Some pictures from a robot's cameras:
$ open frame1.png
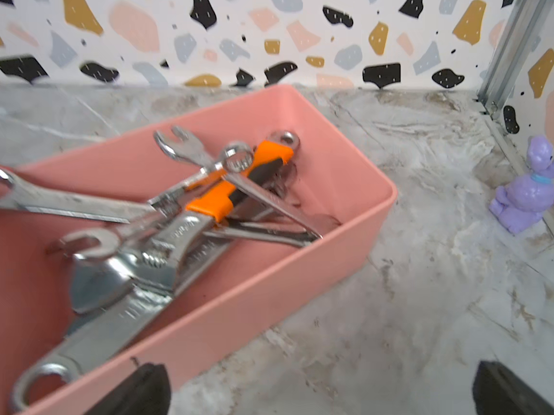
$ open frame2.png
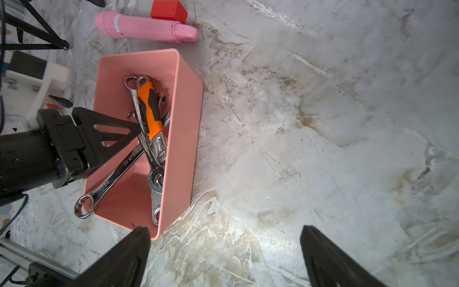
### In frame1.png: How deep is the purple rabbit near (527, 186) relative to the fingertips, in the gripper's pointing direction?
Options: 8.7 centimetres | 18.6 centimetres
18.6 centimetres

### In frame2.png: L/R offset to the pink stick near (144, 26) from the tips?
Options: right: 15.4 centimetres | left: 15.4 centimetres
left: 15.4 centimetres

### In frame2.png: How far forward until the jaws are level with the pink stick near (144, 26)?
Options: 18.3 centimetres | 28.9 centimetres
28.9 centimetres

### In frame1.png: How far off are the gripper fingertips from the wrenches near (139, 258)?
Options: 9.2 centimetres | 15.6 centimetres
15.6 centimetres

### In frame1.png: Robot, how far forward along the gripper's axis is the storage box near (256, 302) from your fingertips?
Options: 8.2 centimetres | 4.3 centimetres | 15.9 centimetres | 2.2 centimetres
8.2 centimetres

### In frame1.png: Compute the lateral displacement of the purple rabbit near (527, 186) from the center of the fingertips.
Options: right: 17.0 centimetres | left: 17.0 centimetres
right: 17.0 centimetres

